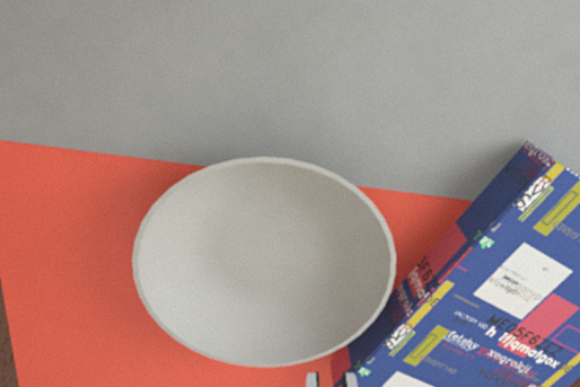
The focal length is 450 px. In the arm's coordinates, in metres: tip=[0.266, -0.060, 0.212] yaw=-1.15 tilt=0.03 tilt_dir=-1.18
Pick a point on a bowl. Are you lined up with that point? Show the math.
Bowl: at (264, 262)
Spot straight below the gripper: (308, 180)
Error right in the image ≈ -0.027 m
Error up in the image ≈ -0.065 m
Image right, in the arm's axes = (cos(yaw), sin(yaw)) = (cos(-1.15), sin(-1.15)) = (0.408, -0.913)
Image up, in the arm's axes = (-sin(yaw), cos(yaw)) = (0.913, 0.408)
Move = error right · image right + error up · image up = -0.027 · (0.408, -0.913) + (-0.065) · (0.913, 0.408) = (-0.070, -0.002) m
Target = tip + move = (0.266, -0.060) + (-0.070, -0.002) = (0.196, -0.062) m
Length of the move = √((-0.070)² + (-0.002)²) = 0.070 m
Lined up (within 0.02 m)? 0.070 ≥ 0.02, so no
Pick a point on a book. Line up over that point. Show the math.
Book: at (510, 306)
Spot straight below the gripper: (308, 180)
Error right in the image ≈ 0.128 m
Error up in the image ≈ -0.084 m
Image right, in the arm's axes = (cos(yaw), sin(yaw)) = (cos(-1.15), sin(-1.15)) = (0.408, -0.913)
Image up, in the arm's axes = (-sin(yaw), cos(yaw)) = (0.913, 0.408)
Move = error right · image right + error up · image up = 0.128 · (0.408, -0.913) + (-0.084) · (0.913, 0.408) = (-0.024, -0.151) m
Target = tip + move = (0.266, -0.060) + (-0.024, -0.151) = (0.242, -0.211) m
Length of the move = √((-0.024)² + (-0.151)²) = 0.153 m
Lined up to begin with (within 0.02 m)? 0.153 ≥ 0.02, so no
